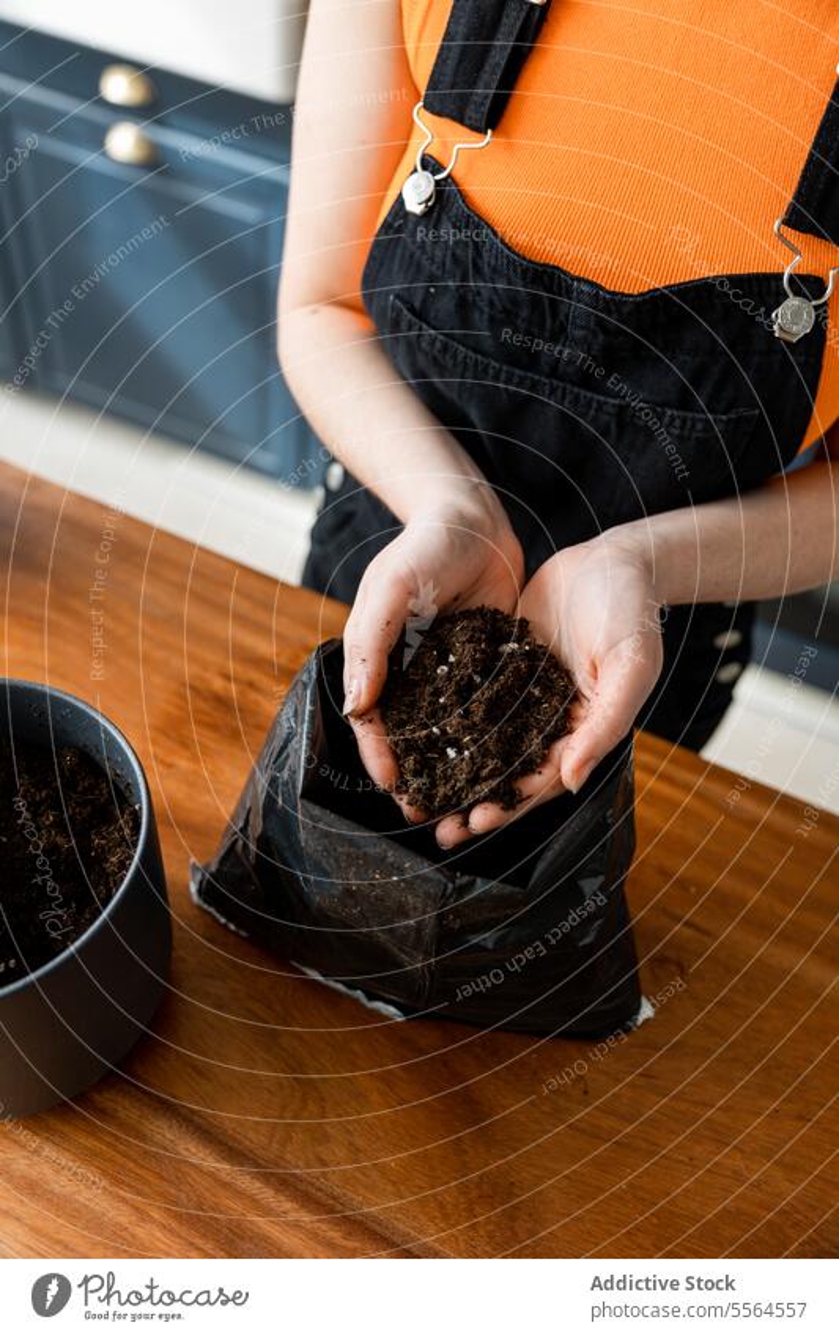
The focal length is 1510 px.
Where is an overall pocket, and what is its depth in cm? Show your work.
Position in the image: (565, 436)
Edge pixels: (389, 354), (732, 493)
Size in pixels = √((732 − 389)² + (493 − 354)²) = 370 px
Real size ≈ 22.6 cm
Distance from the camera = focal length × real size ÷ size in pixels = 1510 × 22.6 ÷ 370 = 92.2 cm
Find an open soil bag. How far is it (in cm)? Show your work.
Position in the image: (422, 896)
Edge pixels: (233, 814), (636, 965)
Size in pixels = √((636 − 233)² + (965 − 814)²) = 430 px
Real size ≈ 21.8 cm
Distance from the camera = focal length × real size ÷ size in pixels = 1510 × 21.8 ÷ 430 = 76.6 cm
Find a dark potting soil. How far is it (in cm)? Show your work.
Position in the image: (473, 710)
Edge pixels: (424, 811), (517, 619)
Size in pixels = √((517 − 424)² + (811 − 619)²) = 213 px
Real size ≈ 10.9 cm
Distance from the camera = focal length × real size ÷ size in pixels = 1510 × 10.9 ÷ 213 = 77.3 cm
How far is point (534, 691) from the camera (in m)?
0.787
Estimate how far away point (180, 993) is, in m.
0.780
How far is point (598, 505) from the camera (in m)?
0.928
